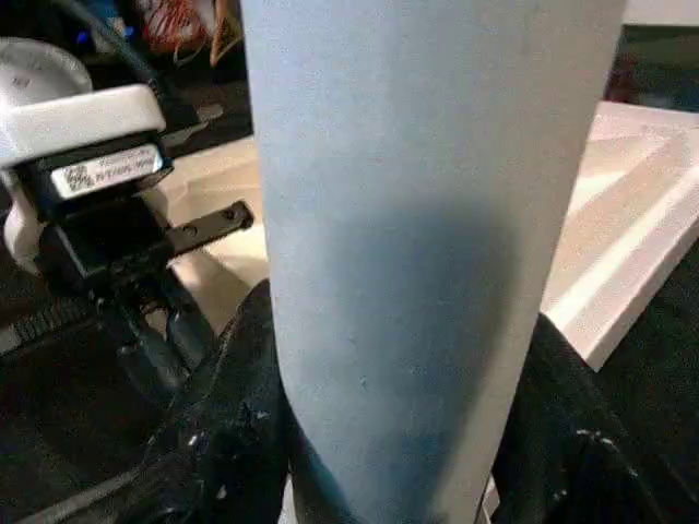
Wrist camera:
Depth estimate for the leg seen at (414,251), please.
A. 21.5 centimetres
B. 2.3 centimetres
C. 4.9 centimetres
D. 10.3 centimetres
C
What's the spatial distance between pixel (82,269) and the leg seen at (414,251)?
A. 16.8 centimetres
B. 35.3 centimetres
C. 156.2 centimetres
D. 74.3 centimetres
A
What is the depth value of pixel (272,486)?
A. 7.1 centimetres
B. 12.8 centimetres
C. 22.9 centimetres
A
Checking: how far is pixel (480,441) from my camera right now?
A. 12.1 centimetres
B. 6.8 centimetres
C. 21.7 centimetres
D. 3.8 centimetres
B
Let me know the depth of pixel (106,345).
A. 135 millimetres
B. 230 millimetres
B
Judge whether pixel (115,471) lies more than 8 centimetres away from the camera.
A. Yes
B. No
A
